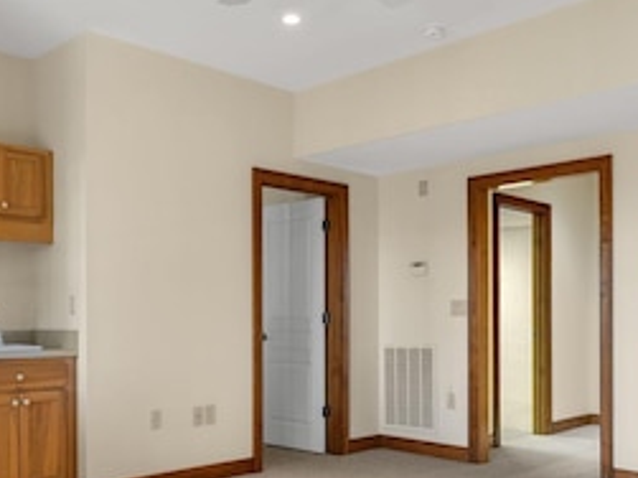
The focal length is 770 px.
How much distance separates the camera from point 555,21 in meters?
4.40

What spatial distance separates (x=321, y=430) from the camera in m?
6.32

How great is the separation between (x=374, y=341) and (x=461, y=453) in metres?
1.22

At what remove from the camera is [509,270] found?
7.70 m

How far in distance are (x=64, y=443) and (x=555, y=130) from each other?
3.65 meters

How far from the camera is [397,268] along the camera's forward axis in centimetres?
650

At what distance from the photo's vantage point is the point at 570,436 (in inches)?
278

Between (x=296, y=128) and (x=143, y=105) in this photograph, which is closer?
(x=143, y=105)

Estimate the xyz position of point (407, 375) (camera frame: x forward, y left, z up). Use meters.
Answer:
(6.33, -0.75, -1.15)

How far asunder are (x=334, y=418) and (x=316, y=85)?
2.63m

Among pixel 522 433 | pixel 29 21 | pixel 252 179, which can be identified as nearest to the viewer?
pixel 29 21

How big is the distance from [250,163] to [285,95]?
0.67 meters

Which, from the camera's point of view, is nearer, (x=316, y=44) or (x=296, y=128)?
(x=316, y=44)

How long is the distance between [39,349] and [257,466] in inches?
69.2

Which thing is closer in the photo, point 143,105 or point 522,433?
point 143,105

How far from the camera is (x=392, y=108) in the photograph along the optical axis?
5291 mm

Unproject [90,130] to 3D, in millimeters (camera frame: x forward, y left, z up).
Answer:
(4794, 1367, 629)

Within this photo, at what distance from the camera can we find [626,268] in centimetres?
499

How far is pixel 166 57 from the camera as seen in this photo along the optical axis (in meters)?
5.23

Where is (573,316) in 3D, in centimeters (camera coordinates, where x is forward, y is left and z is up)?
(776, -262, -81)

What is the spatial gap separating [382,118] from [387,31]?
73 centimetres

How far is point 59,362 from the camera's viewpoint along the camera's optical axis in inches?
182

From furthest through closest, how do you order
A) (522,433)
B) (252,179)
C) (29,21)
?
(522,433) > (252,179) > (29,21)
